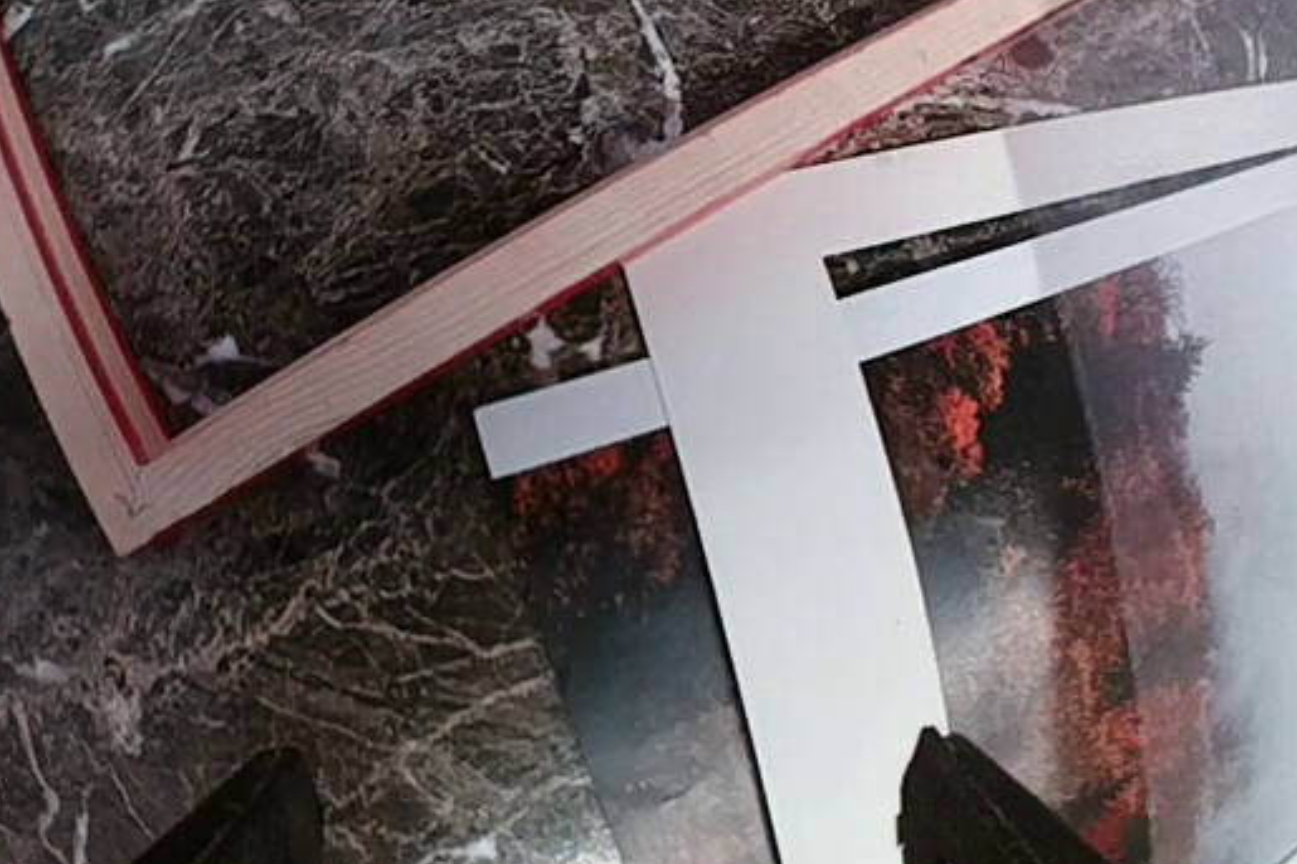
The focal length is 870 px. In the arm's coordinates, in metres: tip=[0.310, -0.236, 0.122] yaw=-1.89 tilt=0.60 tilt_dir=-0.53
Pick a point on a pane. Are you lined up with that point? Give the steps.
Pane: pixel (1159, 474)
Going straight down, the gripper lands at: (547, 641)
Error right in the picture ≈ 0.178 m
Error up in the picture ≈ 0.031 m
Picture right, in the arm's axes = (cos(yaw), sin(yaw)) = (cos(-1.89), sin(-1.89)) = (-0.314, -0.949)
Picture up, in the arm's axes = (-sin(yaw), cos(yaw)) = (0.949, -0.314)
Move = error right * picture right + error up * picture up = 0.178 * (-0.314, -0.949) + 0.031 * (0.949, -0.314) = (-0.026, -0.179) m
Target = tip + move = (0.310, -0.236) + (-0.026, -0.179) = (0.284, -0.415) m
Length of the move = sqrt((-0.026)^2 + (-0.179)^2) = 0.181 m
Lined up (within 0.02 m)? 0.181 >= 0.02, so no
